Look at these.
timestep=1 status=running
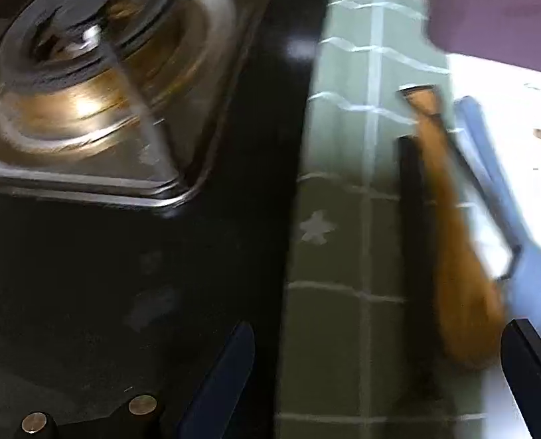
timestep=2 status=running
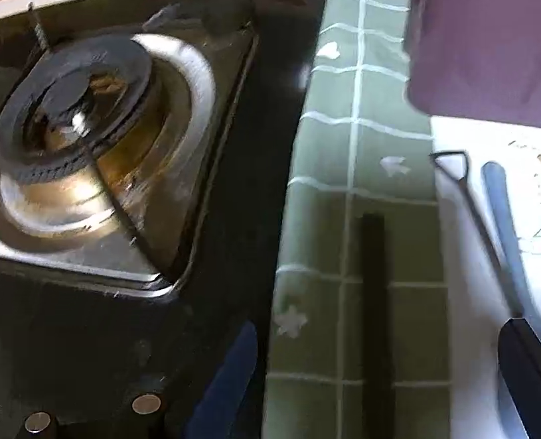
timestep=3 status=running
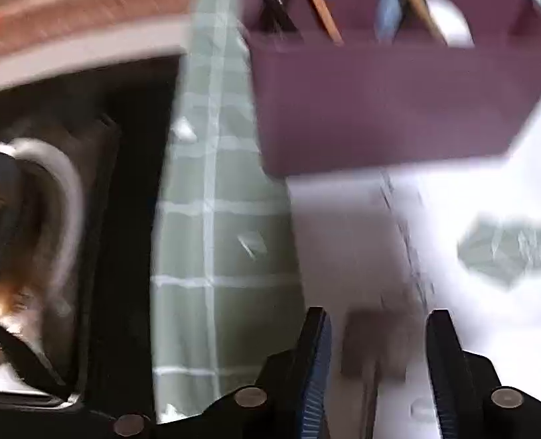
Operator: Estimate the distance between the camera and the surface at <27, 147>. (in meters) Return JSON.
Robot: {"answer_m": 0.276}
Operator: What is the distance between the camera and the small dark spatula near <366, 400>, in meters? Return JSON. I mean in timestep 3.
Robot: {"answer_m": 0.177}
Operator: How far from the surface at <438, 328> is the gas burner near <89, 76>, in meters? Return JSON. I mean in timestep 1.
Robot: {"answer_m": 0.198}
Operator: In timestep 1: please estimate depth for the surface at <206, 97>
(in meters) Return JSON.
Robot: {"answer_m": 0.195}
